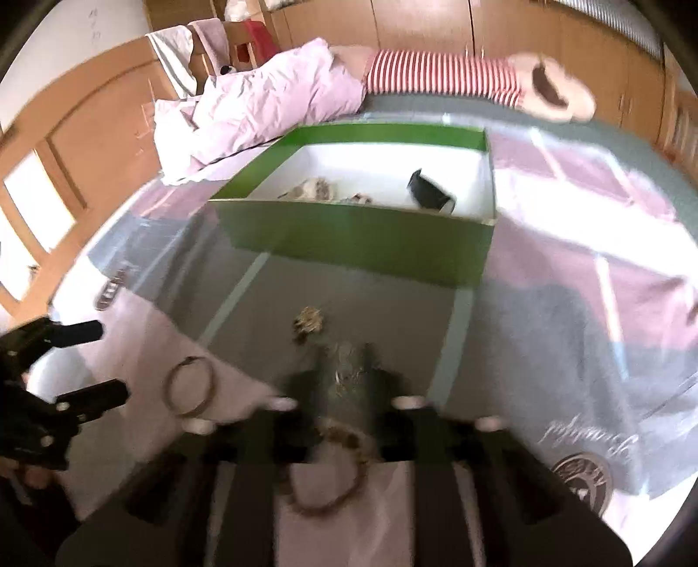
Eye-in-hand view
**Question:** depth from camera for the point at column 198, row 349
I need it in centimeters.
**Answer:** About 22.0 cm

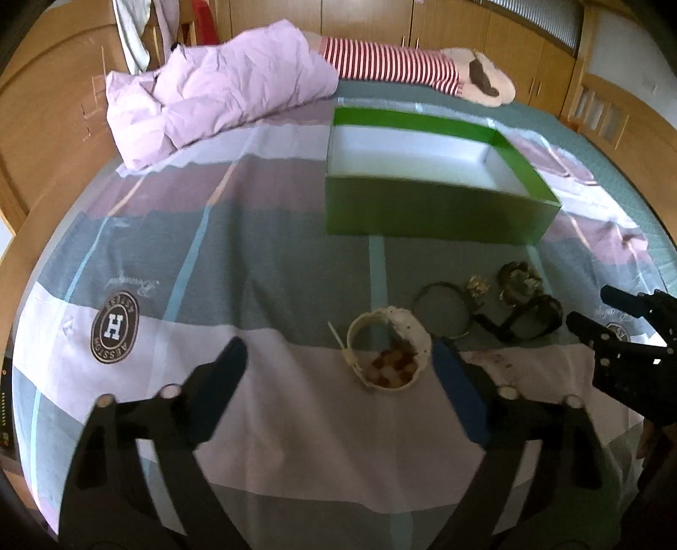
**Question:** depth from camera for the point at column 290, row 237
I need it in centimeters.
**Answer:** About 26.4 cm

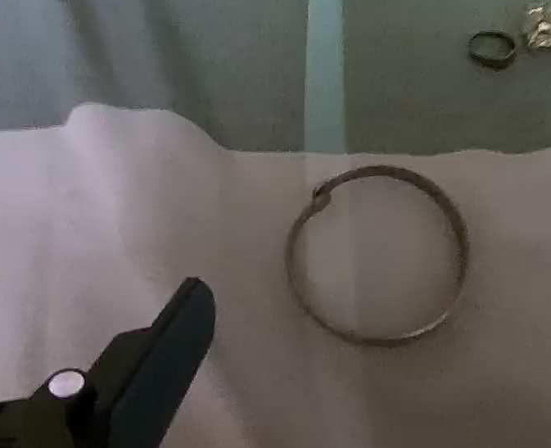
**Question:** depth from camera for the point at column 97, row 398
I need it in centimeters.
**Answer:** About 8.2 cm

